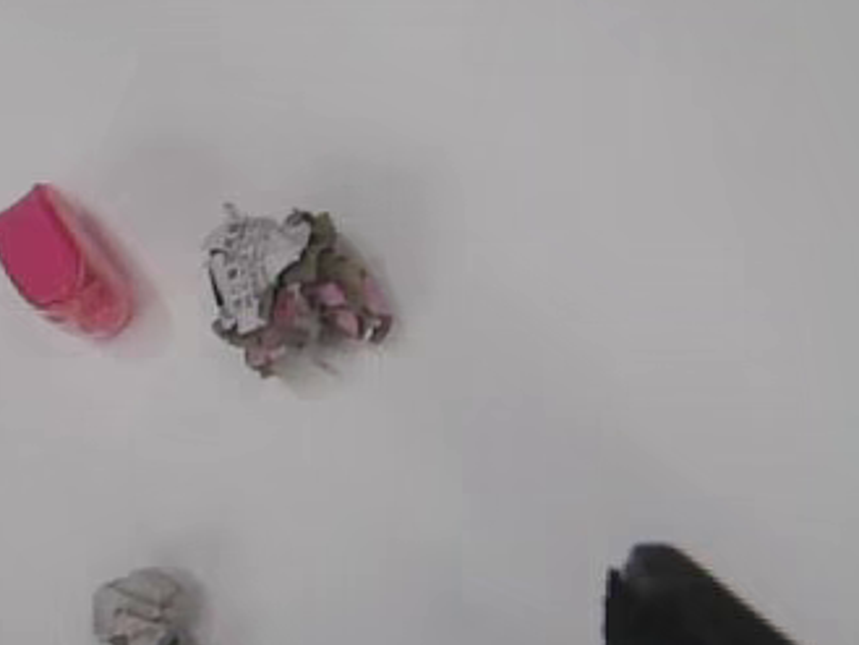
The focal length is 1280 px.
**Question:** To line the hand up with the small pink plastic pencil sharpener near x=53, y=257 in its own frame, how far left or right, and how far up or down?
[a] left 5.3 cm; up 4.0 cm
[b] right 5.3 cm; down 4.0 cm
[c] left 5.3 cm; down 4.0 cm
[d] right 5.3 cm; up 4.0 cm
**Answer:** c

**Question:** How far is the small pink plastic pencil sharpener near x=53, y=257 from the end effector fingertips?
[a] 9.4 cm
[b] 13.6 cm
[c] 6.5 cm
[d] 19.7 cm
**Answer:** d

